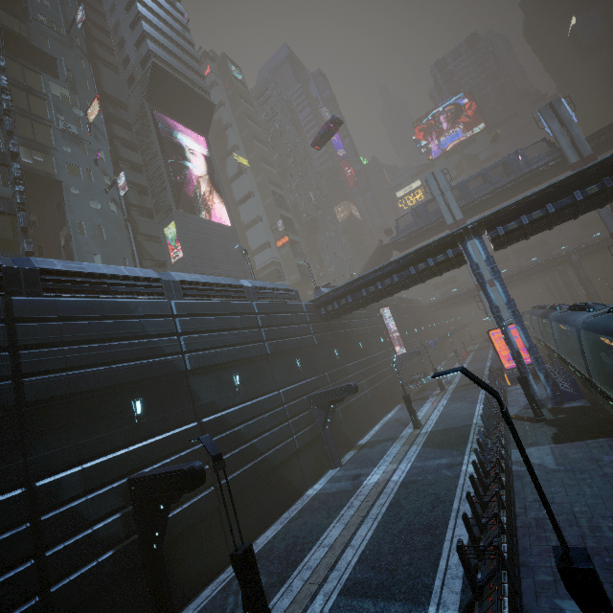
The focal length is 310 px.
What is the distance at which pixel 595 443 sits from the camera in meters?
12.6

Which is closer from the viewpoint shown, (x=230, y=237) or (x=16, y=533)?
(x=16, y=533)

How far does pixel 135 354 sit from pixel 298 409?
1070 cm

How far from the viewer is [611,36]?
212ft

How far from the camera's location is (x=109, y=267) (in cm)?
1430

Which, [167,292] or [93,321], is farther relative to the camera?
[167,292]

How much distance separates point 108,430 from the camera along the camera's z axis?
11.2 metres

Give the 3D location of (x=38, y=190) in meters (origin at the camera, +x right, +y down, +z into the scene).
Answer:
(-22.96, -9.98, 26.28)

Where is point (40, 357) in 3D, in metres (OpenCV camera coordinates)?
(-8.91, 1.72, 10.27)

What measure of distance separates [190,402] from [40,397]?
18.3 ft

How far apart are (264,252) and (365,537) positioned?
184 feet

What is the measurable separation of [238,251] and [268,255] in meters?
23.0

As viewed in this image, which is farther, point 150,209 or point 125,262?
point 150,209

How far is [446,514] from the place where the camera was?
11.2m

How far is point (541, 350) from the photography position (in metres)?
39.8

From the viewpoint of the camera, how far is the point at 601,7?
6538cm

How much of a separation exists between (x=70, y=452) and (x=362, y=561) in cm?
1036

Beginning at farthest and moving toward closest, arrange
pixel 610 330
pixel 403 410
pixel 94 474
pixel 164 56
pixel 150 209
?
pixel 164 56, pixel 150 209, pixel 403 410, pixel 610 330, pixel 94 474

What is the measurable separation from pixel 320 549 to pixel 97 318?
1254cm

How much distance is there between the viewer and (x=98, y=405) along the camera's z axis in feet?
36.9

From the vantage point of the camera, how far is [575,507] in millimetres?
9445

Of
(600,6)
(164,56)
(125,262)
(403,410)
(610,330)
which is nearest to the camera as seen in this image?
(610,330)

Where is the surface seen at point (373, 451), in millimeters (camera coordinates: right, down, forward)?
(4554, 9927, 20969)
